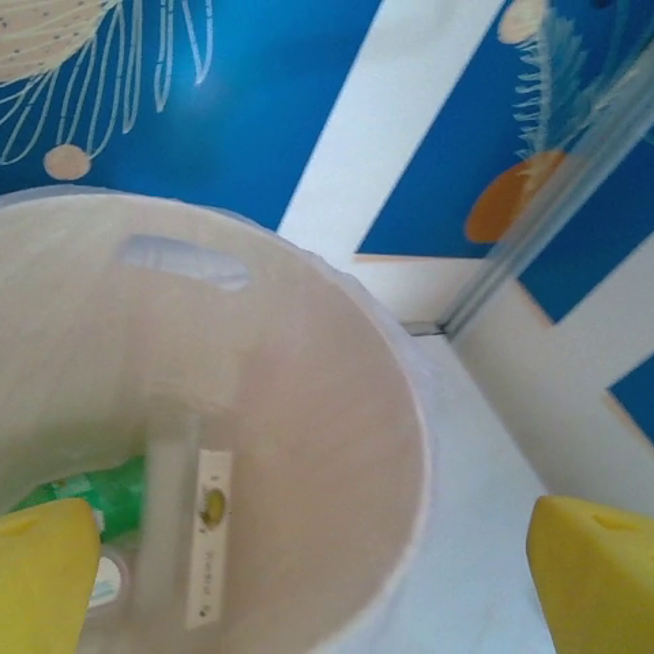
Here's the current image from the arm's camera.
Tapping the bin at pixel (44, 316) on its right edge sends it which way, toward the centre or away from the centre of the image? away from the centre
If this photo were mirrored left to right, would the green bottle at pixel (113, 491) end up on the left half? no
